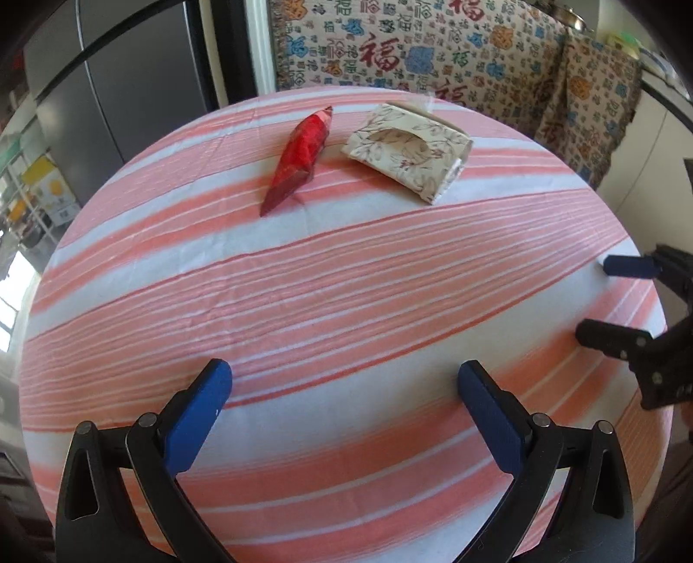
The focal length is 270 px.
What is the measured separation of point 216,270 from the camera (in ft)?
0.447

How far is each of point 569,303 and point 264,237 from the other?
0.191 meters

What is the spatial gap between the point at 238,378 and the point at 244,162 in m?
0.176

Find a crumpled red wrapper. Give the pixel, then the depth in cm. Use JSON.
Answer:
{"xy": [301, 160], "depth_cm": 15.4}

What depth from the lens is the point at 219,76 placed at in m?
0.492

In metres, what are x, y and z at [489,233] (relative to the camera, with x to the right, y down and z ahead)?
(0.095, -0.035, 0.154)

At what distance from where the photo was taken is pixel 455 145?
0.148 meters

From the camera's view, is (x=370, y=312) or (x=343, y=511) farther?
(x=370, y=312)

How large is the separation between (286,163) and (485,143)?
0.223 m

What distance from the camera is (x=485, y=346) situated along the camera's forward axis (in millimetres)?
112

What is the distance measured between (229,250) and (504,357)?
0.157m

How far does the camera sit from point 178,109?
0.632 meters

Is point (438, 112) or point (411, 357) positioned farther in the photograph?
point (438, 112)

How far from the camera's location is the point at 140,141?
698 millimetres

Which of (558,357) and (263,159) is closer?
(558,357)

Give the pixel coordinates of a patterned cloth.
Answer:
(433,48)

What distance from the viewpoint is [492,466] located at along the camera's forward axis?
0.262 feet

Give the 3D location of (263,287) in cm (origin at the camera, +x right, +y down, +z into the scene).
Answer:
(-4.1, 0.1, 13.1)

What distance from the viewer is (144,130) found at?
26.22 inches

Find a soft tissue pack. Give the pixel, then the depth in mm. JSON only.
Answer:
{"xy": [409, 150], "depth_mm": 161}
